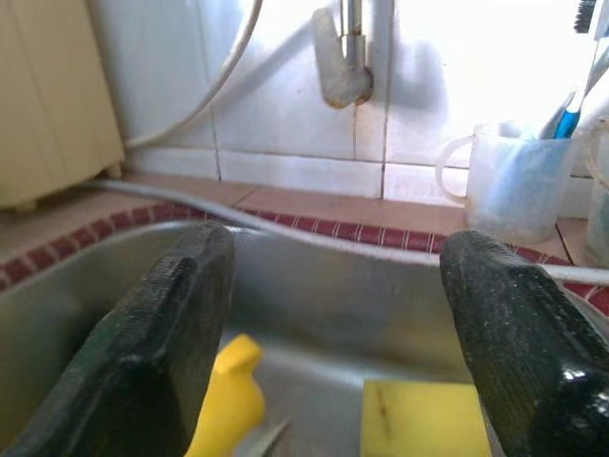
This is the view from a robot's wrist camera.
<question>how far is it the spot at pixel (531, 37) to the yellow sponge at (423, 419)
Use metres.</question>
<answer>around 0.305 m</answer>
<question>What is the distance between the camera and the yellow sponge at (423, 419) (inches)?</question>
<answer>around 11.8 in</answer>
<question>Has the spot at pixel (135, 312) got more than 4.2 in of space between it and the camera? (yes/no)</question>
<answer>no</answer>
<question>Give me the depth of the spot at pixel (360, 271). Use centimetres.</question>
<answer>around 31.6 cm</answer>
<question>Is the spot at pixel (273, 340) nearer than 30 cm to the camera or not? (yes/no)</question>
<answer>no</answer>
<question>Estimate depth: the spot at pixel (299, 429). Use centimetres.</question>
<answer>around 33.1 cm</answer>
